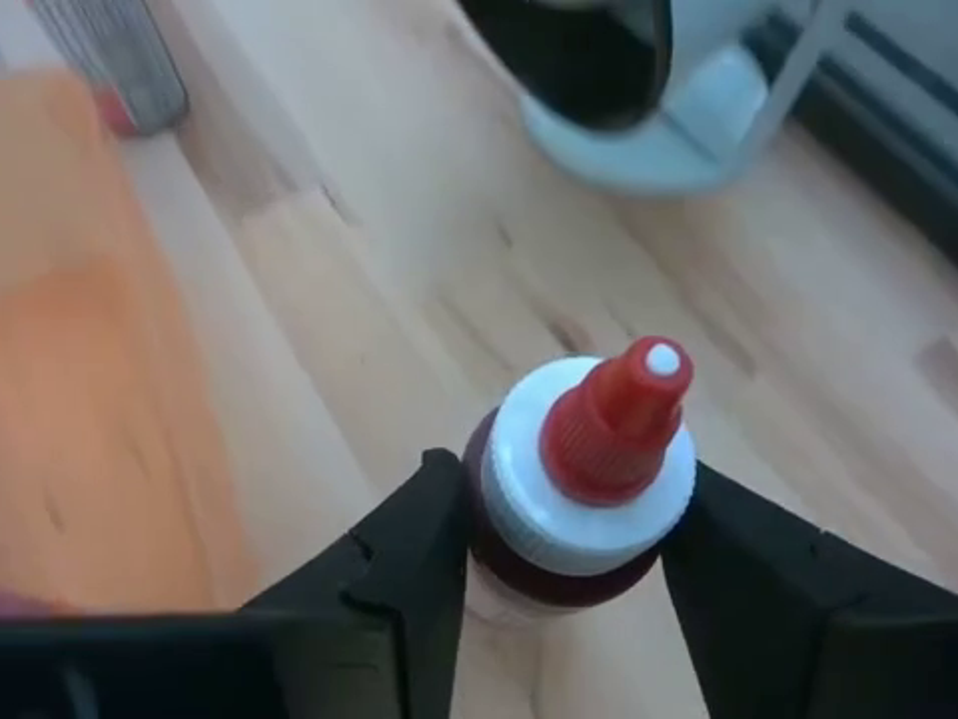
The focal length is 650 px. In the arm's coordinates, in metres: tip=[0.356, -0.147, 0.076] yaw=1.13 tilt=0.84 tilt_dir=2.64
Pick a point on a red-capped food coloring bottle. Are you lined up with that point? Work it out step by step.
Red-capped food coloring bottle: pixel (581, 470)
Spot straight below the gripper: (561, 473)
Error right in the image ≈ -0.002 m
Error up in the image ≈ -0.009 m
Image right, in the arm's axes = (cos(yaw), sin(yaw)) = (cos(1.13), sin(1.13)) = (0.427, 0.904)
Image up, in the arm's axes = (-sin(yaw), cos(yaw)) = (-0.904, 0.427)
Move = error right × image right + error up × image up = -0.002 × (0.427, 0.904) + (-0.009) × (-0.904, 0.427) = (0.007, -0.006) m
New position = tip + move = (0.356, -0.147) + (0.007, -0.006) = (0.363, -0.153) m
Distance to move = √(0.007² + (-0.006)²) = 0.009 m
Lined up (within 0.02 m)? 0.009 < 0.02, so yes
